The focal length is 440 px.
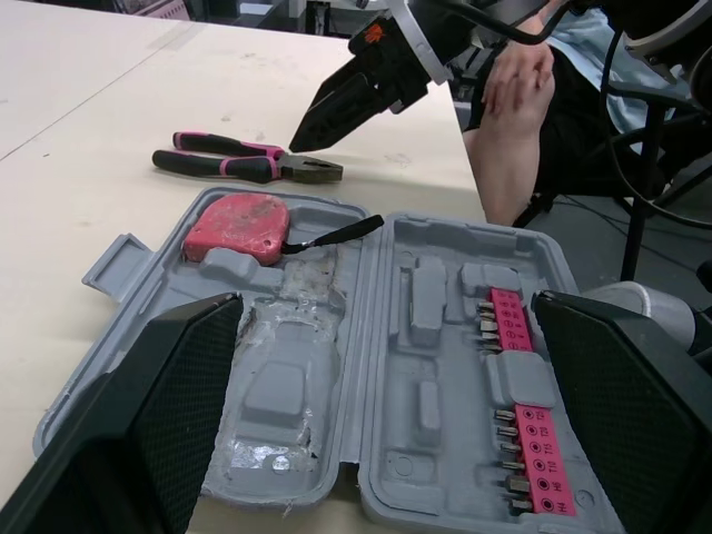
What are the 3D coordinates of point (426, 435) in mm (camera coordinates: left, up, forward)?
(-32, -71, 188)

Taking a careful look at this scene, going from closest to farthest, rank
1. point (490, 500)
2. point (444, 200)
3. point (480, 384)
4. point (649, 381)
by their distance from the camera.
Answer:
point (649, 381) < point (490, 500) < point (480, 384) < point (444, 200)

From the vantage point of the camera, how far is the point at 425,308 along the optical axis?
0.780 feet

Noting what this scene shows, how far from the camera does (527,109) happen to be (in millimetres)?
815

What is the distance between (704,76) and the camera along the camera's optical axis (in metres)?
0.269

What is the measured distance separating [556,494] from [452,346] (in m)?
0.081

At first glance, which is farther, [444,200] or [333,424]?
[444,200]

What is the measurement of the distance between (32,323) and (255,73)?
42.0 centimetres

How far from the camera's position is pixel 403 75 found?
291mm

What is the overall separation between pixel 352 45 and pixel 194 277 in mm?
185

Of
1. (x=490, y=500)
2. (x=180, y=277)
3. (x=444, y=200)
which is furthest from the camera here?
(x=444, y=200)

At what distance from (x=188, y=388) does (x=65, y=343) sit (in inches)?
7.81

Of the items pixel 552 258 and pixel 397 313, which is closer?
pixel 397 313

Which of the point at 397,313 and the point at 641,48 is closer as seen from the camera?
the point at 397,313

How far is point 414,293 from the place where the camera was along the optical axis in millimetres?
247

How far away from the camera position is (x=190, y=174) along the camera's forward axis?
0.356 m

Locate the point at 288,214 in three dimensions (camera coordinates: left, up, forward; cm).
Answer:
(4.2, 3.5, 28.6)

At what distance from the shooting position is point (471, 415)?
0.199 meters

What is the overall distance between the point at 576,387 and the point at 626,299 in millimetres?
343

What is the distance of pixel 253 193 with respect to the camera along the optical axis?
304mm

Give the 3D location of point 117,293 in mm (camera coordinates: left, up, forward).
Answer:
(119, -12, 223)

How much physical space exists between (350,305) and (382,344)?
1.36 inches

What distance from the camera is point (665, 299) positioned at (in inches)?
13.94
